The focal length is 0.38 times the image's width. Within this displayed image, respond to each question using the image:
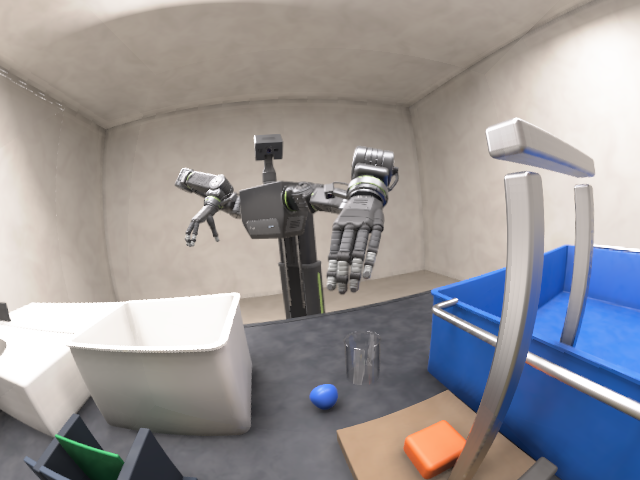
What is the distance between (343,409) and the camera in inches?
13.89

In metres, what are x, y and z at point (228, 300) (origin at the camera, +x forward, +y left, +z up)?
(0.497, 0.199, -0.132)

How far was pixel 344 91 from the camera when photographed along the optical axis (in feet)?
10.676

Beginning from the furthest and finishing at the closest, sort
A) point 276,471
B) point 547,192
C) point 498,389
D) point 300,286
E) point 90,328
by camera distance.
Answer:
point 547,192, point 300,286, point 90,328, point 276,471, point 498,389

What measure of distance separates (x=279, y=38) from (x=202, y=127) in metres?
1.866

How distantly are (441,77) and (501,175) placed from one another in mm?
1661

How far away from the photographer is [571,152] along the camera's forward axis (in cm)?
11.3

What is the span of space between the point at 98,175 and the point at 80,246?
1.215m

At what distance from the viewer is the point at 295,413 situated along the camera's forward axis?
0.350 m

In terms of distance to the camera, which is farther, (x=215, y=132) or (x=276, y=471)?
(x=215, y=132)

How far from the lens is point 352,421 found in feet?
1.052

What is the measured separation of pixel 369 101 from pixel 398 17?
2.083 m

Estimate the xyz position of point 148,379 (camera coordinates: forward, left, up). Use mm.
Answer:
(253, 249, -202)

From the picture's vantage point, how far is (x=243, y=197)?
3.505 feet

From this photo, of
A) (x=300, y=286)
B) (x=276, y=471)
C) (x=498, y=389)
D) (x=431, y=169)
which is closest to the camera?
(x=498, y=389)

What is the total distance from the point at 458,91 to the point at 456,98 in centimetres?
11.3

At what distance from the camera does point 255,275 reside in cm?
348.4

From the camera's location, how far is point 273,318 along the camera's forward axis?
2665mm

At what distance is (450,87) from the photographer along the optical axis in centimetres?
273.0

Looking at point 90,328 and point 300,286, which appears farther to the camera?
point 300,286

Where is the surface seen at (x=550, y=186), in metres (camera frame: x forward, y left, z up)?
(1.648, -2.330, 0.541)

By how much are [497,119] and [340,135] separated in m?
2.330

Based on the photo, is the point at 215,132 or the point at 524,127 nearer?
the point at 524,127
